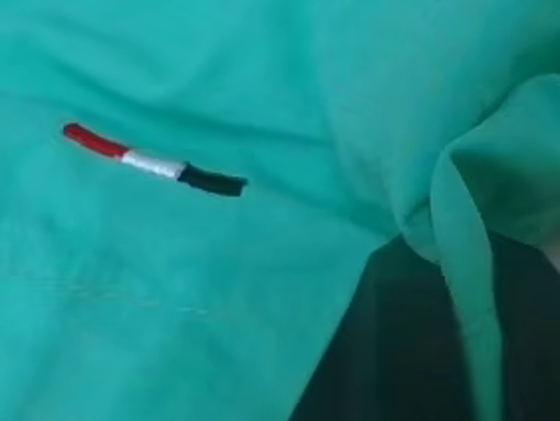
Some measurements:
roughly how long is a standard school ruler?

about 30 cm

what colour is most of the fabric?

most of the fabric is a teal green.

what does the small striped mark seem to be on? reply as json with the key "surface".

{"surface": "fabric"}

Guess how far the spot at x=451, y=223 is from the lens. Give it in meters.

0.074m

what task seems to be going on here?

handling or arranging some cloth

